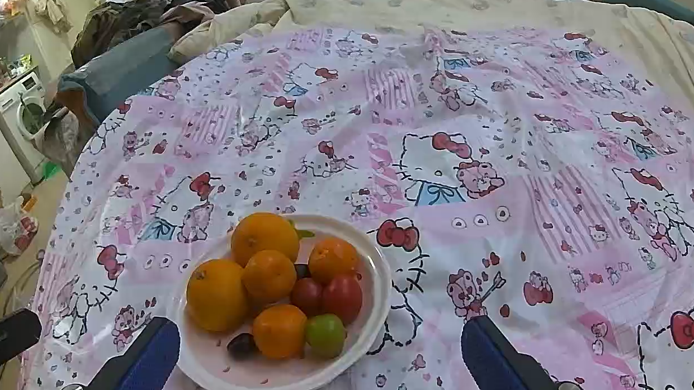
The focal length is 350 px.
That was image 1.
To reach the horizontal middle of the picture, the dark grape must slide right.
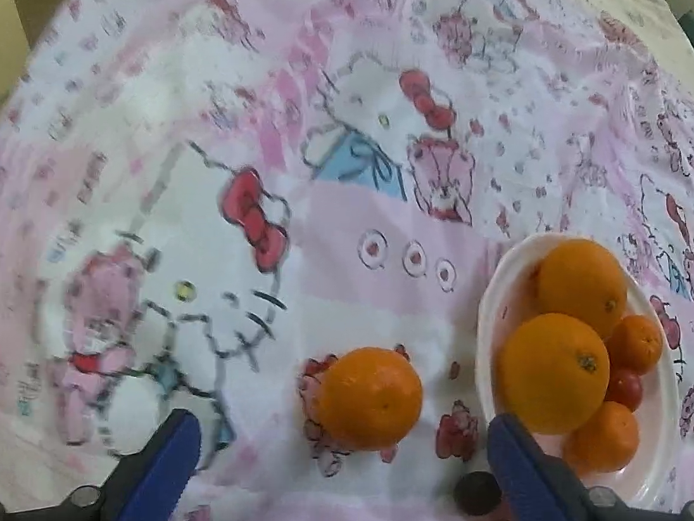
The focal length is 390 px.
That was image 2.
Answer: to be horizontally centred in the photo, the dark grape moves left.
